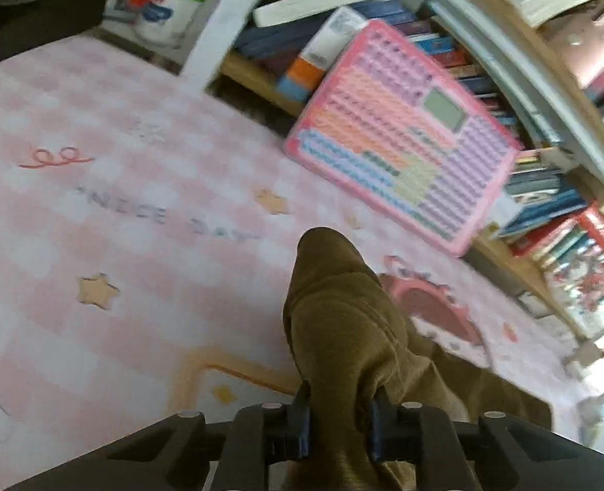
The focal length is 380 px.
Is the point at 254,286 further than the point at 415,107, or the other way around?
the point at 415,107

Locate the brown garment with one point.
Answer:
[345,332]

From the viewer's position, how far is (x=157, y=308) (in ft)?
0.716

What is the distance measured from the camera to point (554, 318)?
2.252 feet

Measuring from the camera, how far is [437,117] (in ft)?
1.563

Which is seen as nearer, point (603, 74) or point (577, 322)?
point (603, 74)

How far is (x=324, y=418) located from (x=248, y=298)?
164mm

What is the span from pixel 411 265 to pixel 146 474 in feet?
1.392

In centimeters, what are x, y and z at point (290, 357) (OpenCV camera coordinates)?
(-0.8, 7.5, 25.0)

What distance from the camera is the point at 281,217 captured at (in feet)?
1.179

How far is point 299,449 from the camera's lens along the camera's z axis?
9.2cm

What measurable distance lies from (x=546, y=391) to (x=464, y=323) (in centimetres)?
19.9

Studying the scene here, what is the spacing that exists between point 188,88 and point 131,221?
26.1 cm

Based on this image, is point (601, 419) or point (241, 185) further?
point (601, 419)

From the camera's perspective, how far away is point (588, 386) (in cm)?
56.4

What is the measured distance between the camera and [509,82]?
1.449 feet

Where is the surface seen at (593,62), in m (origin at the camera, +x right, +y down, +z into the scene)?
(0.379, -0.270, 0.361)

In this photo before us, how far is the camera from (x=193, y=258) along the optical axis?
0.263 metres
